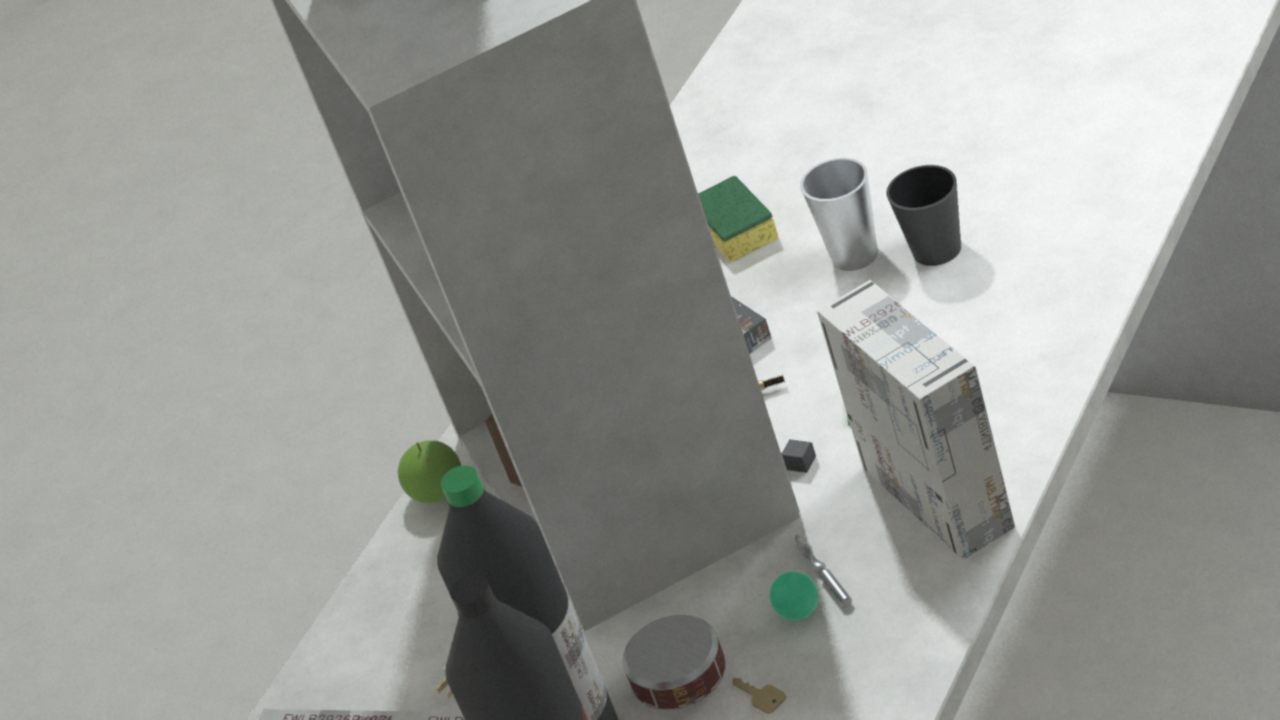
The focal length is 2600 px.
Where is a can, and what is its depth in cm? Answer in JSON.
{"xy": [674, 662], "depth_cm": 221.4}
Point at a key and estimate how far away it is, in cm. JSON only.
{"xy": [762, 695], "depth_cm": 220.2}
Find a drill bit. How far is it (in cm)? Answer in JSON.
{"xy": [824, 574], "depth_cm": 227.9}
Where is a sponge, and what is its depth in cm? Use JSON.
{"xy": [737, 218], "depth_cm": 266.1}
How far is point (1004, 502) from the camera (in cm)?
225.2
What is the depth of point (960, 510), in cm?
223.0
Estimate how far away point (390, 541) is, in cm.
248.2
